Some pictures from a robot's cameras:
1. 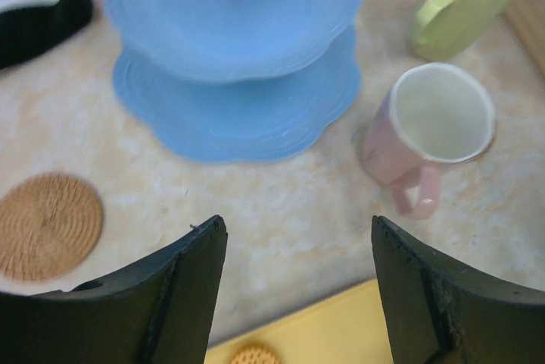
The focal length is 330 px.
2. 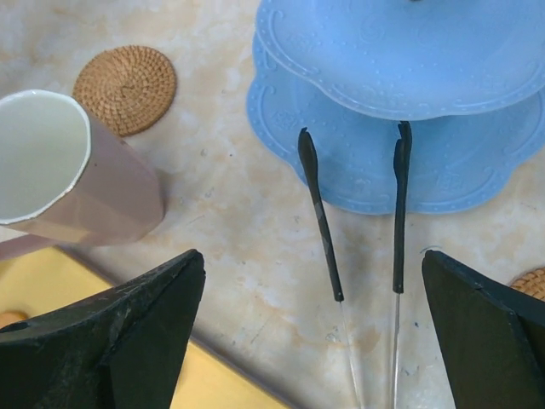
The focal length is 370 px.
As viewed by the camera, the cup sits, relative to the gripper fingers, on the left.
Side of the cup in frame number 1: right.
